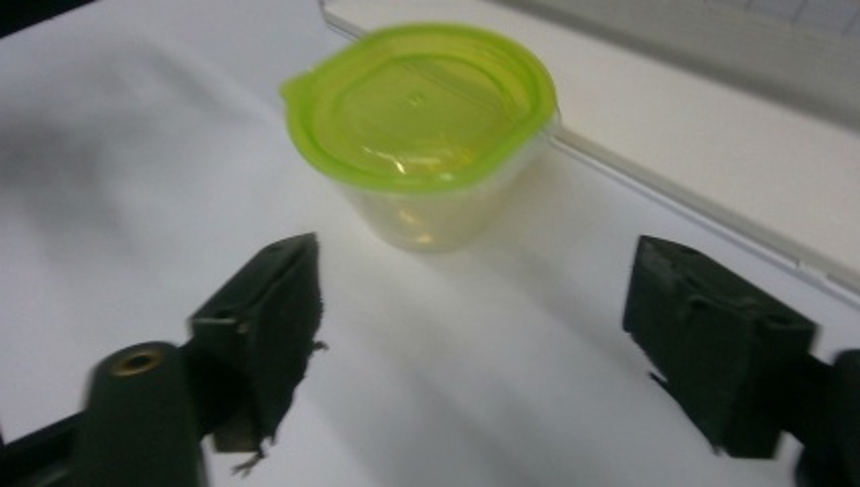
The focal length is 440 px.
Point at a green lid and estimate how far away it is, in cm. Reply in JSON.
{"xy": [422, 106], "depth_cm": 18.4}
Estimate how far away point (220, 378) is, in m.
0.068
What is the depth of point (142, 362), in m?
0.066
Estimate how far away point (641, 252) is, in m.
0.089
